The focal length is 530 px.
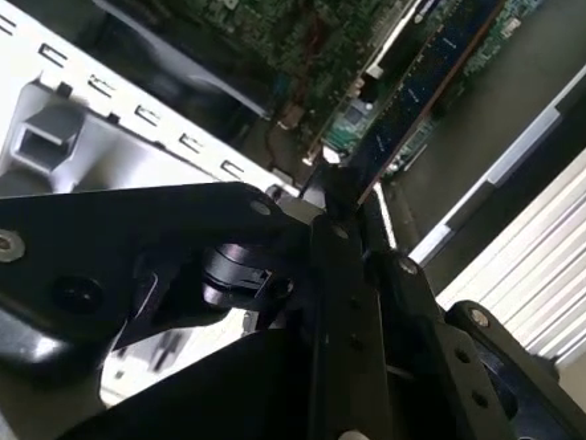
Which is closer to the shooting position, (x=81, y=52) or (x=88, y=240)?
(x=88, y=240)

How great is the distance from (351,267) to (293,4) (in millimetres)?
298

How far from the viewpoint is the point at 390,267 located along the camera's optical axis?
120 millimetres

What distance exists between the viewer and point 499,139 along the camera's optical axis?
30.8cm

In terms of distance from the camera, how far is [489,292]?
480 millimetres

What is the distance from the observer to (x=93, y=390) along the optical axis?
0.071m

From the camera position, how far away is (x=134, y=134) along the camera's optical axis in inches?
16.50

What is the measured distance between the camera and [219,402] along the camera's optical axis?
72mm

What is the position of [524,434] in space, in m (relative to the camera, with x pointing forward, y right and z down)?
(0.095, 0.044, 0.040)

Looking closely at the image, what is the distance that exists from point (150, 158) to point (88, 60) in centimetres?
20.2

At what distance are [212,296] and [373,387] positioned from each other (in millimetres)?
42

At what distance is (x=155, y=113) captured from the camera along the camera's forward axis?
236mm

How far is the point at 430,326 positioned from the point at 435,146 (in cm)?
30.6

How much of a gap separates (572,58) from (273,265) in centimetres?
25.8

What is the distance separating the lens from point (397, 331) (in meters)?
0.103

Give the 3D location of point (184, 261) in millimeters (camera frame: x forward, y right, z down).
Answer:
(99, -20, 8)

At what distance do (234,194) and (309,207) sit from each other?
0.092 feet

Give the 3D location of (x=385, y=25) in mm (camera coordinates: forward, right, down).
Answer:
(309, 55, -116)

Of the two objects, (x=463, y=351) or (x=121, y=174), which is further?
(x=121, y=174)

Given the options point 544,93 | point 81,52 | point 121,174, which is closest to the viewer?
point 81,52

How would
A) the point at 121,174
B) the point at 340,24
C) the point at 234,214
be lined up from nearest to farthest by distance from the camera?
the point at 234,214 < the point at 340,24 < the point at 121,174

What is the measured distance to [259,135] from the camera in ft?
0.971

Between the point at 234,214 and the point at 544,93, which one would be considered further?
the point at 544,93
